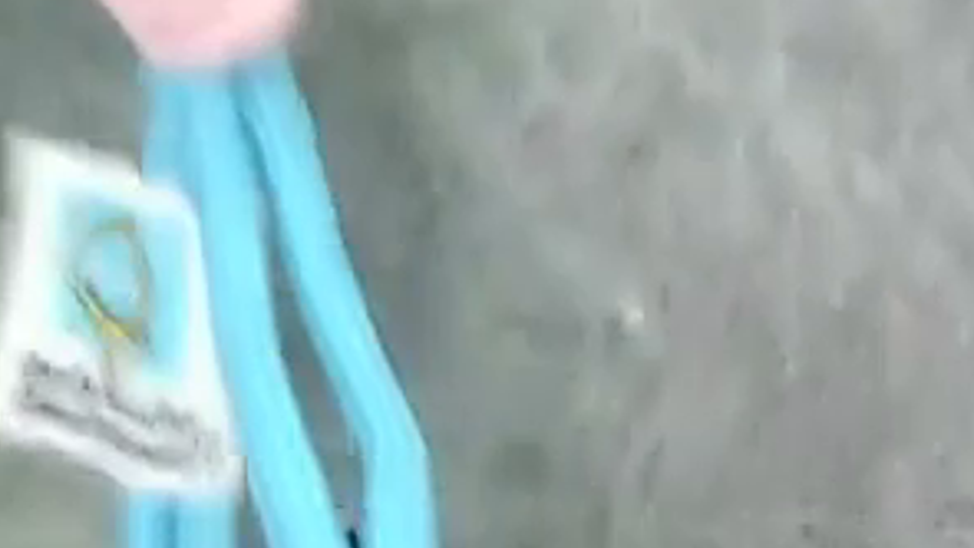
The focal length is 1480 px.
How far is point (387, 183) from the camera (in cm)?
18.1
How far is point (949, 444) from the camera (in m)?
0.208
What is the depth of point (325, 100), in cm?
17.9
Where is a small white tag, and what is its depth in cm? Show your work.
Pixel: (104, 354)
Opposite edges: (104, 472), (139, 174)
Span in the image = sqrt((139 - 104)^2 + (472 - 174)^2) = 300 px
Actual span: about 3.3 cm
Depth = focal length * actual span / span in the image = 1480 * 3.3 / 300 = 16.3 cm
